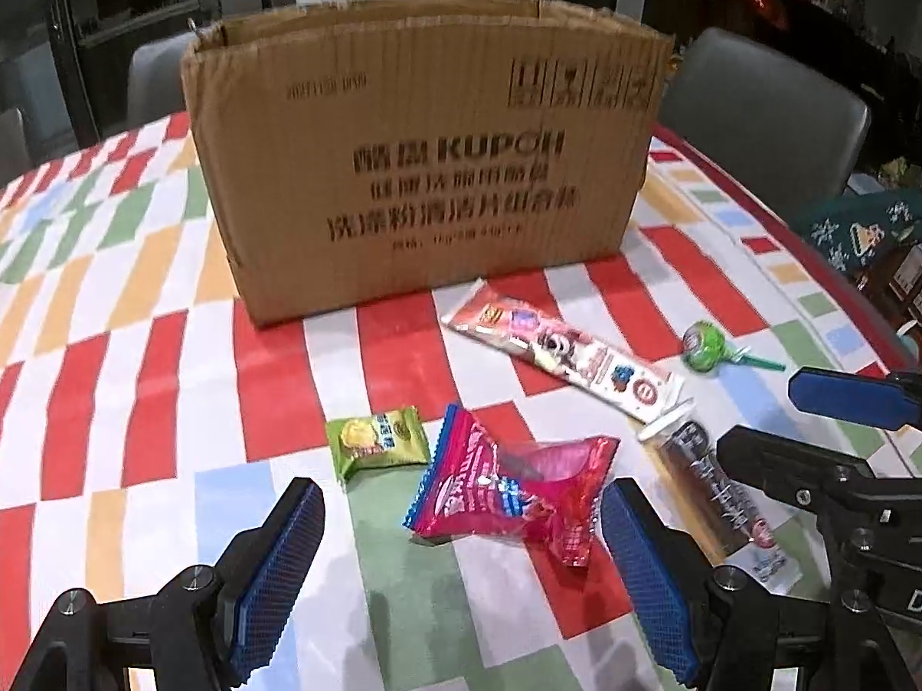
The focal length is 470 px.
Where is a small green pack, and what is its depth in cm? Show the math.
Location: (376, 442)
Opposite edges: (331, 452), (424, 434)
Span in the image = sqrt((424 - 331)^2 + (452 - 434)^2) = 95 px
True span: about 4.1 cm
Depth = focal length * true span / span in the image = 470 * 4.1 / 95 = 20.3 cm
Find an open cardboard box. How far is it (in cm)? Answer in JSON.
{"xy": [422, 149], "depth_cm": 19.5}
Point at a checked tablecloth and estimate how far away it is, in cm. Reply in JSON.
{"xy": [86, 378], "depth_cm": 21.8}
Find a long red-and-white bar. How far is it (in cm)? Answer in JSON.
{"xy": [563, 359], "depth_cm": 22.9}
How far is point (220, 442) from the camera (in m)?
0.200
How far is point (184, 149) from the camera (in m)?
0.414
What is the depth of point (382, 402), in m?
0.220
